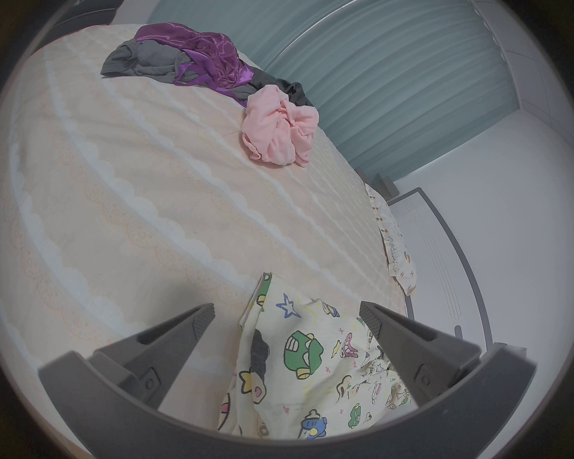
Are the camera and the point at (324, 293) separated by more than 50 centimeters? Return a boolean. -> false
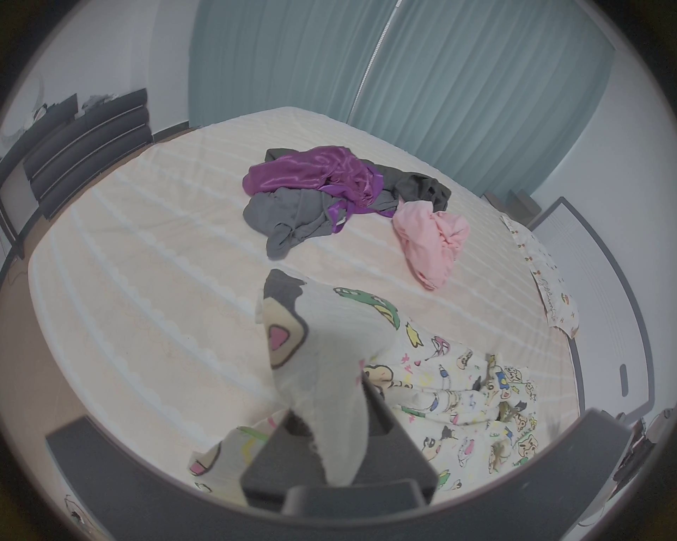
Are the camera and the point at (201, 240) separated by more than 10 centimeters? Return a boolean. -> true
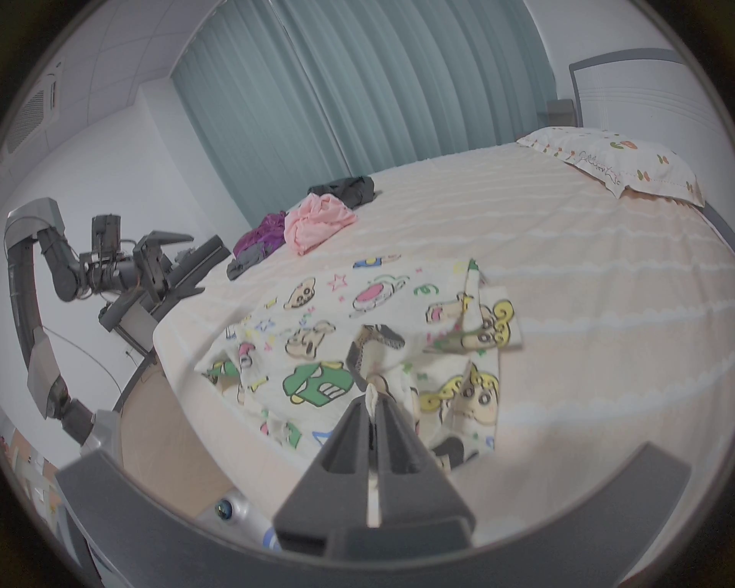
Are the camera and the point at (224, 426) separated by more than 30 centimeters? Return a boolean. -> false
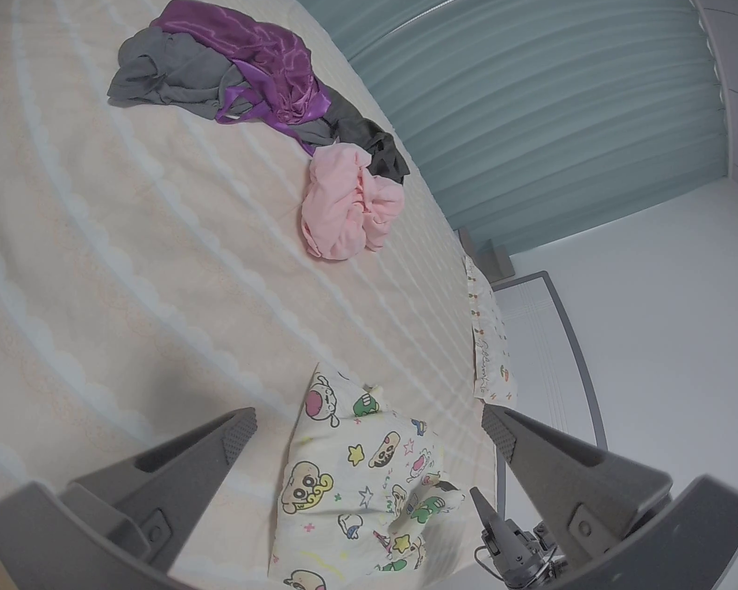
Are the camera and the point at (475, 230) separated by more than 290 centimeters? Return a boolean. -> false
